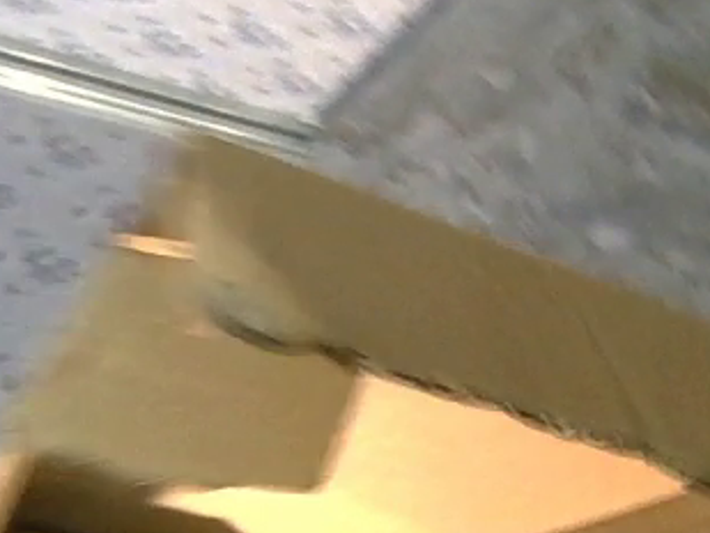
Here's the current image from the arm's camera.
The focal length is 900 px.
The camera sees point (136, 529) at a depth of 11.5 in.
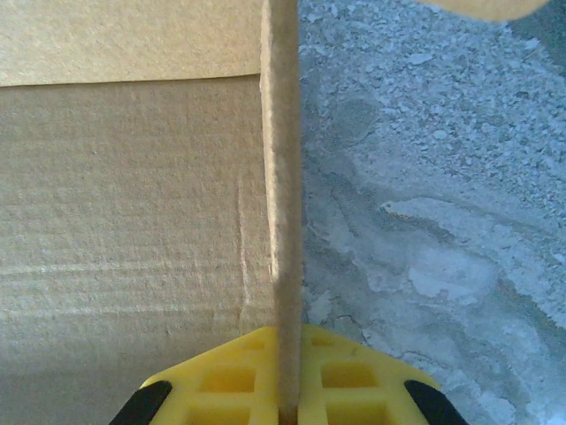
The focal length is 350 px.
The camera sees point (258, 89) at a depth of 3.4 in.
